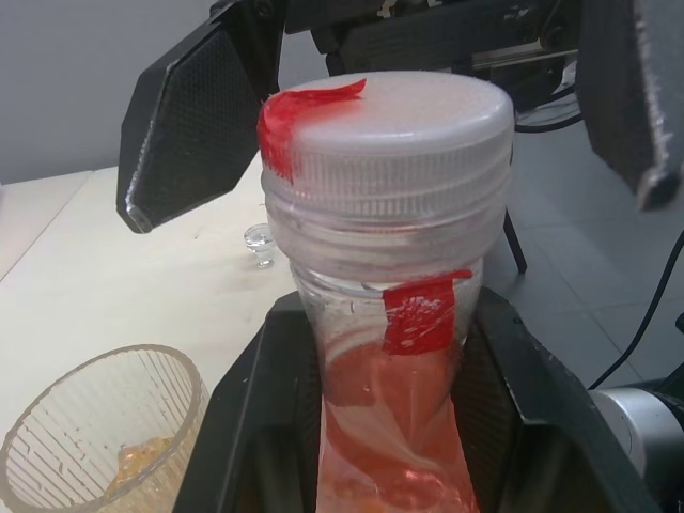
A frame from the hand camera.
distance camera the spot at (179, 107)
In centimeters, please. It's 7.2cm away.
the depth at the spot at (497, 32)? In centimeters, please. 9.7cm.
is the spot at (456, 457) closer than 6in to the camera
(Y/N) Y
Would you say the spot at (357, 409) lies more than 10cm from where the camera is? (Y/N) N
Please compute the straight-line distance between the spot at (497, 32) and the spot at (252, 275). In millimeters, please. ~292mm
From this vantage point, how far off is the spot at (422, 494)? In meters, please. Approximately 0.081m.
